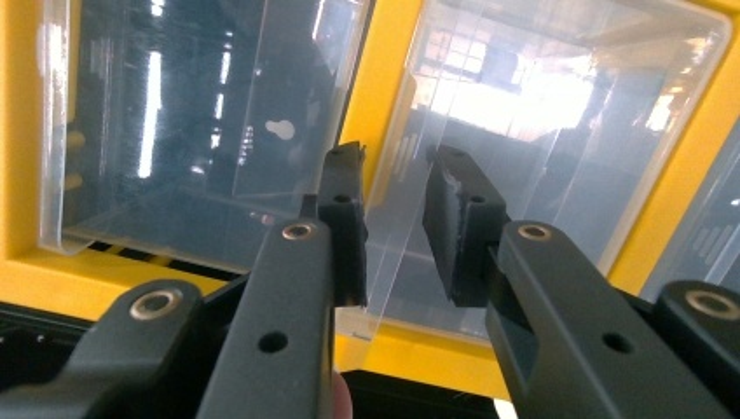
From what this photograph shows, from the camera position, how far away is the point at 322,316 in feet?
0.192

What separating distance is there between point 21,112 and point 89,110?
0.050 ft

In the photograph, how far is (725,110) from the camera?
9.5 cm

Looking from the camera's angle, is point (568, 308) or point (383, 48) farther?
point (383, 48)

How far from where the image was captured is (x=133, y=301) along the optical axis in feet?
0.206

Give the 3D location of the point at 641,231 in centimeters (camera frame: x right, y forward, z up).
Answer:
(7.5, 10.4, -0.6)

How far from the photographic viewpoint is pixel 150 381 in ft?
0.162

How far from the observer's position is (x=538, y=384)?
64mm

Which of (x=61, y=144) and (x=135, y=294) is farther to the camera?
(x=61, y=144)

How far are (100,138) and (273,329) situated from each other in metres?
0.093

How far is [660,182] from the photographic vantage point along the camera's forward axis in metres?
0.101

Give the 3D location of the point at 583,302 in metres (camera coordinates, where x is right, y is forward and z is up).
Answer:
(0.035, 0.062, -0.015)

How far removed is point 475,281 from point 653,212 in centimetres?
5.5

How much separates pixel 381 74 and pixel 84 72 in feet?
0.276

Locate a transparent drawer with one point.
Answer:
(559, 149)

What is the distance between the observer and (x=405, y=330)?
113 millimetres

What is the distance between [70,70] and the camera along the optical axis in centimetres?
10.0
